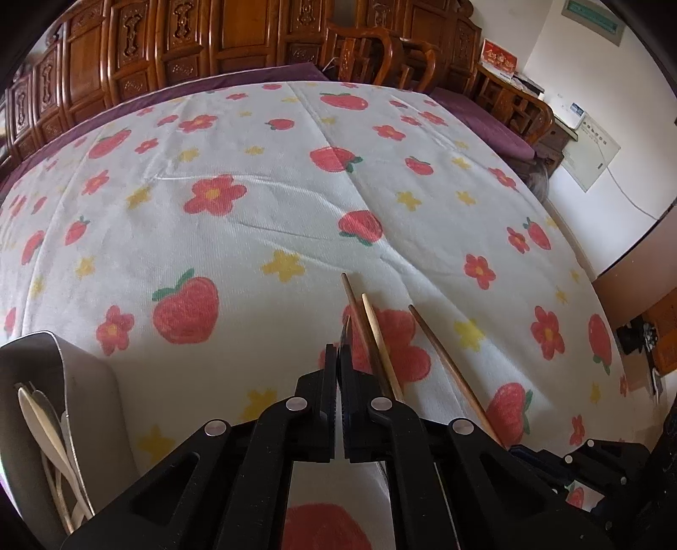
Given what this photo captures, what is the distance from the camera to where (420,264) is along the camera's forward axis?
0.638ft

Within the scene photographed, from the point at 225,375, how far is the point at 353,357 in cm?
7.6

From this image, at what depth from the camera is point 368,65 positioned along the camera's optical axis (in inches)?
20.14

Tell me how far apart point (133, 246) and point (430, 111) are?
515mm

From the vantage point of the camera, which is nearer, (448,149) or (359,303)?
(359,303)

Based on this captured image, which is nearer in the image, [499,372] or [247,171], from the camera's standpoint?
[499,372]

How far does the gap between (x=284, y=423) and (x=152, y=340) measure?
0.121 m

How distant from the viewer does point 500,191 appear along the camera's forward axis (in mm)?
287

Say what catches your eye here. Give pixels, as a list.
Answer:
- tray (81,381)

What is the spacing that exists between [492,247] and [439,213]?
0.209 ft

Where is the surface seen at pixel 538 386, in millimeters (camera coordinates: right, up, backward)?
(169, -83, -159)

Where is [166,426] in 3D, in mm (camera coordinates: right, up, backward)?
(-99, -80, -110)

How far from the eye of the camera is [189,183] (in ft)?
0.657

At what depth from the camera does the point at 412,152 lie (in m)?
0.283

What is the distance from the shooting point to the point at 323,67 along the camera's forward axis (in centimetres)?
72.3

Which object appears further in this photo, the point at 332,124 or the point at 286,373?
the point at 332,124

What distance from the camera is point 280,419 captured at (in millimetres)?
69

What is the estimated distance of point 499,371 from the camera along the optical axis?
161 millimetres
